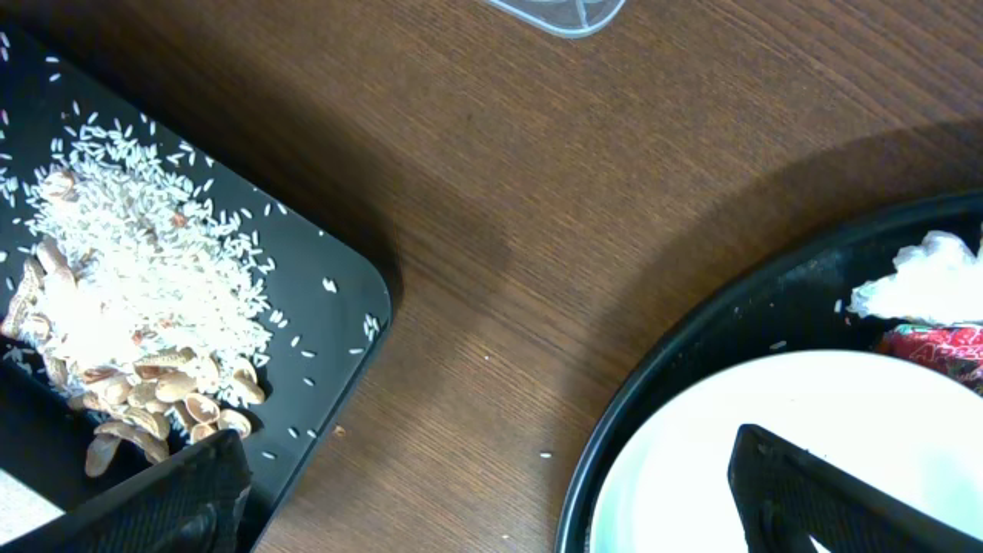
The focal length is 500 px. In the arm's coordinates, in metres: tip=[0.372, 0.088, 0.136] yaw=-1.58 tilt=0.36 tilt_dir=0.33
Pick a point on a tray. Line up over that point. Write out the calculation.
Tray: pixel (52, 97)
Spot straight below the gripper: (528, 313)
Offset right in the picture ≈ -0.236 m
Offset up in the picture ≈ 0.103 m
Picture right, in the arm's axes = (cos(yaw), sin(yaw)) = (cos(-1.58), sin(-1.58)) = (-0.009, -1.000)
Picture up, in the arm's axes = (-sin(yaw), cos(yaw)) = (1.000, -0.009)
Move = offset right × picture right + offset up × picture up = -0.236 × (-0.009, -1.000) + 0.103 × (1.000, -0.009) = (0.105, 0.235) m
Goal = tip + move = (0.372, 0.088) + (0.105, 0.235) = (0.477, 0.323) m
Distance to move = √(0.105² + 0.235²) = 0.257 m
Lined up before moving (within 0.02 m)? 0.257 ≥ 0.02, so no
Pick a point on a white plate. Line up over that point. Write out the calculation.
White plate: pixel (868, 409)
Spot straight below the gripper: (528, 313)
Offset right in the picture ≈ 0.149 m
Offset up in the picture ≈ -0.037 m
Picture right, in the arm's axes = (cos(yaw), sin(yaw)) = (cos(-1.58), sin(-1.58)) = (-0.009, -1.000)
Picture up, in the arm's axes = (-sin(yaw), cos(yaw)) = (1.000, -0.009)
Move = offset right × picture right + offset up × picture up = 0.149 × (-0.009, -1.000) + (-0.037) × (1.000, -0.009) = (-0.038, -0.149) m
Goal = tip + move = (0.372, 0.088) + (-0.038, -0.149) = (0.334, -0.061) m
Distance to move = √((-0.038)² + (-0.149)²) = 0.154 m
Lined up before moving (within 0.02 m)? 0.154 ≥ 0.02, so no
